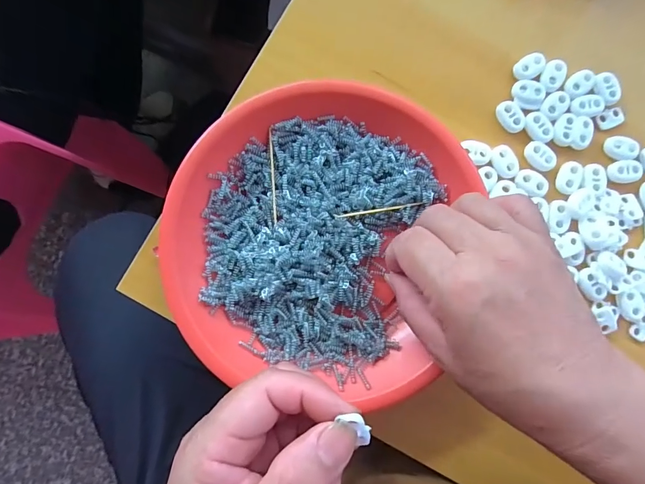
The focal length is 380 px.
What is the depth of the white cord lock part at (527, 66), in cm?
25.6
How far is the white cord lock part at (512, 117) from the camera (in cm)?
25.4
